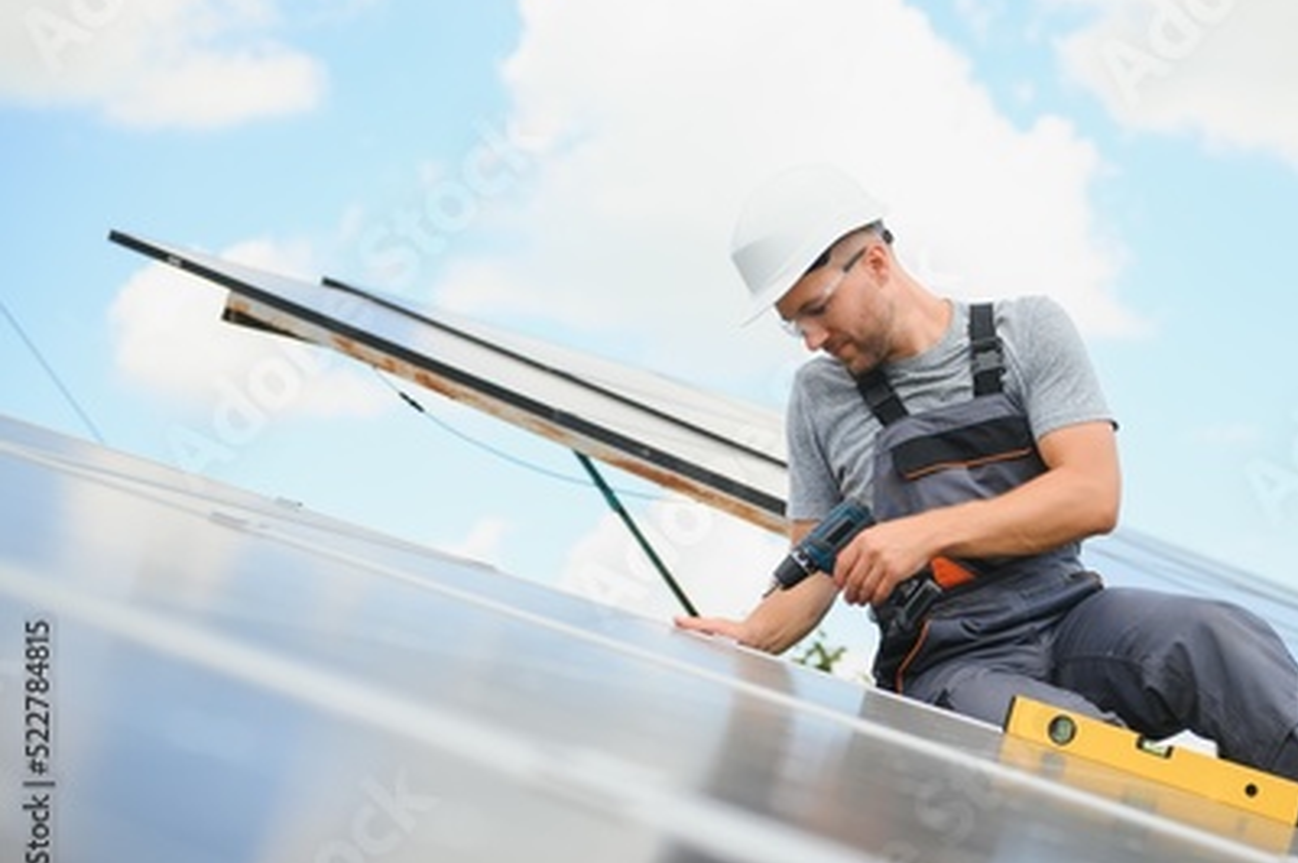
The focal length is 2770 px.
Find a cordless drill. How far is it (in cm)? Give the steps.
Pixel: (832, 549)
Opposite edges: (803, 540), (929, 608)
Size in pixels = √((929 - 803)² + (608 - 540)²) = 143 px
Real size ≈ 21.5 cm
Distance from the camera = focal length × real size / size in pixels = 2770 × 21.5 / 143 = 416.5 cm
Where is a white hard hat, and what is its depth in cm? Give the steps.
Pixel: (796, 228)
Opposite edges: (741, 277), (848, 176)
Size in pixels = √((848 - 741)² + (277 - 176)²) = 147 px
Real size ≈ 22.4 cm
Distance from the camera = focal length × real size / size in pixels = 2770 × 22.4 / 147 = 422.1 cm
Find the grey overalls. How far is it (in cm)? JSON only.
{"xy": [1104, 631], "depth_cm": 391.8}
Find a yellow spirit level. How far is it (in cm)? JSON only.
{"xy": [1156, 760], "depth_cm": 319.3}
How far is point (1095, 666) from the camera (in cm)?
390.8
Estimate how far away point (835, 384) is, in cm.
434.7
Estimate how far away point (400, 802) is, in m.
2.05
